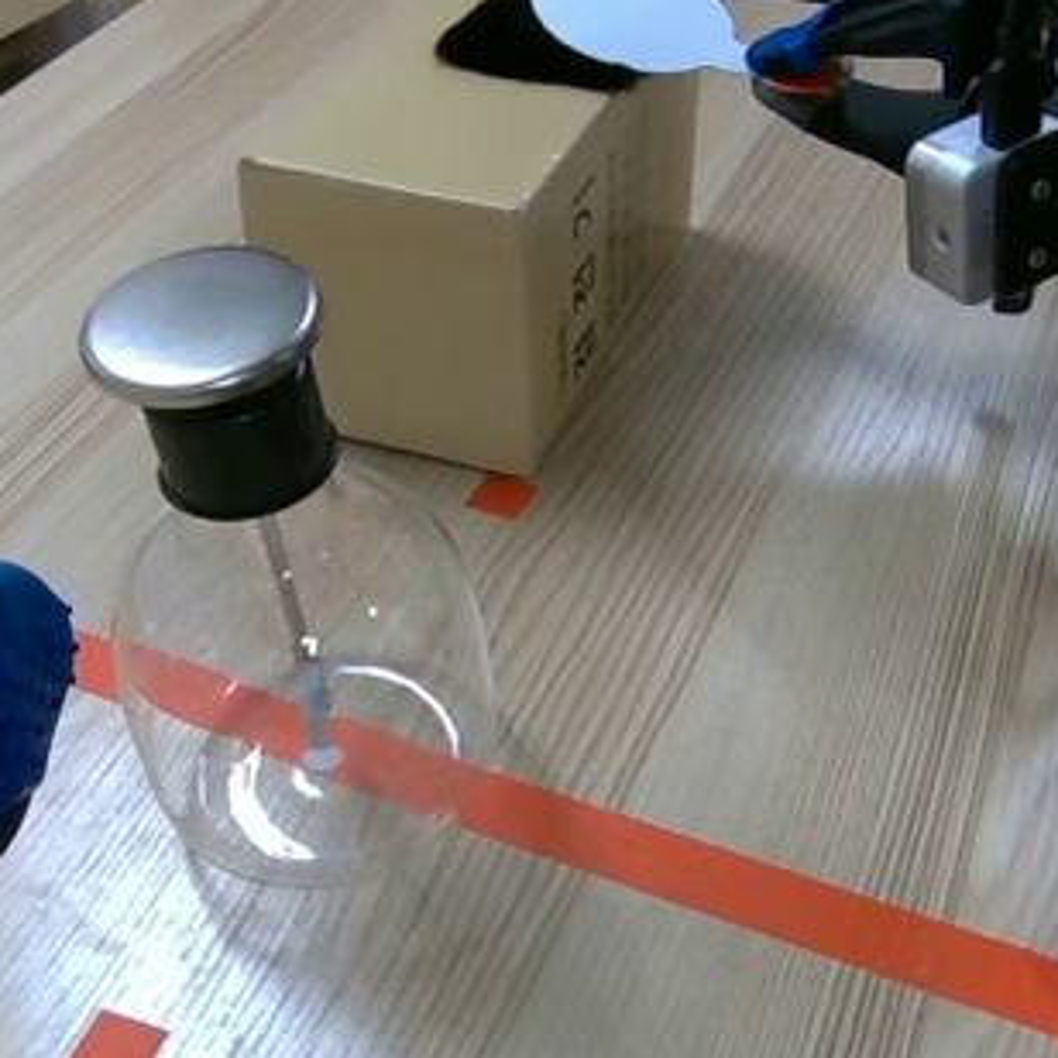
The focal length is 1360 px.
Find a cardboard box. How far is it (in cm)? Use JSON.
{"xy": [482, 228], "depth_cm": 39.9}
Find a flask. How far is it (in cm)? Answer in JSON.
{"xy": [300, 640], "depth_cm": 30.8}
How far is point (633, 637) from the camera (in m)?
0.41
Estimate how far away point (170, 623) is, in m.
0.31
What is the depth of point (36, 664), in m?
0.11
